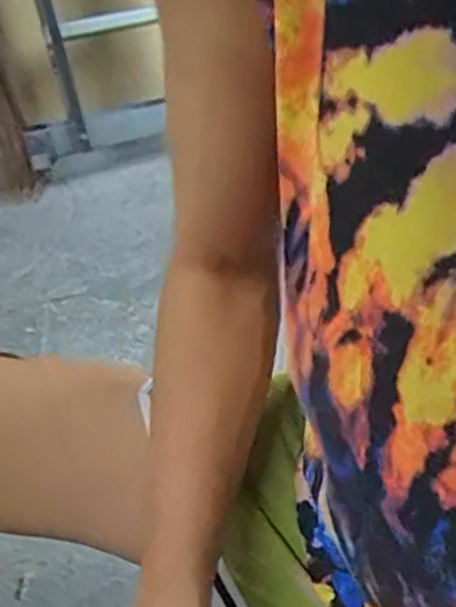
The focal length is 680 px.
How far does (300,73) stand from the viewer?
0.26m

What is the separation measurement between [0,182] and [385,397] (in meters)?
1.52

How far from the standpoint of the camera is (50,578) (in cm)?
76.9

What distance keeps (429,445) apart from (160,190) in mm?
1390

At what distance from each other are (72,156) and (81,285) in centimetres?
49.4

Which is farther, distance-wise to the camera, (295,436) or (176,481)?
(295,436)

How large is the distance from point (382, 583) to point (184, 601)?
10.9 cm

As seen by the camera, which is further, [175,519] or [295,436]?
[295,436]

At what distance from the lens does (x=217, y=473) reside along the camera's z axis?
15.05 inches

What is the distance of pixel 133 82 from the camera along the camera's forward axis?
174.0 cm

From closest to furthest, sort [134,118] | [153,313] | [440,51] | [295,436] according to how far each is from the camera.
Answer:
1. [440,51]
2. [295,436]
3. [153,313]
4. [134,118]

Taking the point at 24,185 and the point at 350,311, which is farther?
the point at 24,185

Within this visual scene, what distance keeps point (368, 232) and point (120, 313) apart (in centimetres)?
100.4

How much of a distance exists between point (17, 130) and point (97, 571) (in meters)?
1.17

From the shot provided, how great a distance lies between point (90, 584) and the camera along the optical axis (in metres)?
0.74

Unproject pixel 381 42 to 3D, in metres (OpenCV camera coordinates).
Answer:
(0.045, -0.076, 0.209)

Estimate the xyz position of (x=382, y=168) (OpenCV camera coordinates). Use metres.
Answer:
(0.049, -0.042, 0.220)

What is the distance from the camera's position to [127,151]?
5.665ft

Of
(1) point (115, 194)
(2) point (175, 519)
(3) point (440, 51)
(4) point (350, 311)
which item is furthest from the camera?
(1) point (115, 194)

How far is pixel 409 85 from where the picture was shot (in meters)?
0.21

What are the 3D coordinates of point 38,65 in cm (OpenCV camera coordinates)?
(-44.9, -56.0, 170.8)

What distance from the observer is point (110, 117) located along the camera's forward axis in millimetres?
1675

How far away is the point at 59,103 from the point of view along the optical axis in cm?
173.6
